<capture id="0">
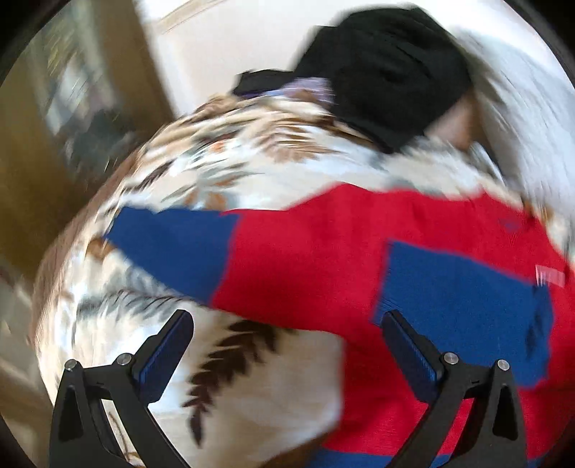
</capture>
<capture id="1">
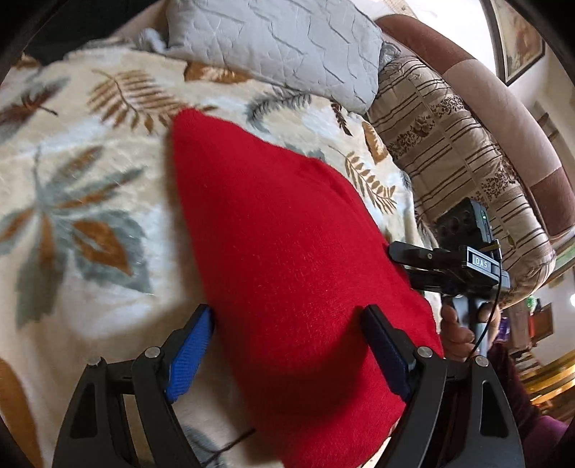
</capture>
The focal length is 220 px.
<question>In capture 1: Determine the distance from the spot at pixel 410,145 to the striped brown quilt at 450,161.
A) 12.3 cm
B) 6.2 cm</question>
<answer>A)</answer>
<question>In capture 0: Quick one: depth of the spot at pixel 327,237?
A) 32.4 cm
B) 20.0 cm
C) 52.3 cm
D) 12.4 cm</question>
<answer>B)</answer>
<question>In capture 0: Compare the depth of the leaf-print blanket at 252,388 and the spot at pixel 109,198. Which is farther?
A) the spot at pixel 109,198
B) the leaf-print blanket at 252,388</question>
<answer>A)</answer>
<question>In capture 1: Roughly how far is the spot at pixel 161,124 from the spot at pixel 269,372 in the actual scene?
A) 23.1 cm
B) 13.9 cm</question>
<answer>A)</answer>
